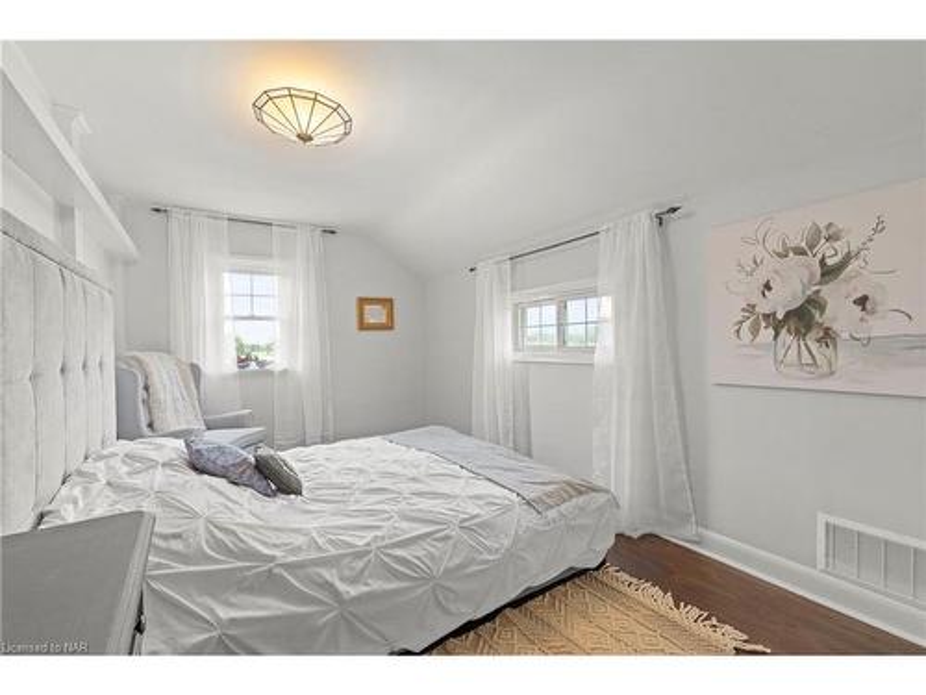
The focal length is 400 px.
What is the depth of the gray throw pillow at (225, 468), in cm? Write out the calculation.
Opposite edges: (186, 457), (274, 488)
Real size ≈ 38.6 cm
Apparent size = √((274 − 186)² + (488 − 457)²) = 93 px
Distance = focal length × real size / apparent size = 400 × 38.6 / 93 = 166.0 cm
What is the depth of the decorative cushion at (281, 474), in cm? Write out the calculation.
Opposite edges: (257, 448), (301, 495)
Real size ≈ 27.8 cm
Apparent size = √((301 − 257)² + (495 − 448)²) = 64 px
Distance = focal length × real size / apparent size = 400 × 27.8 / 64 = 173.8 cm
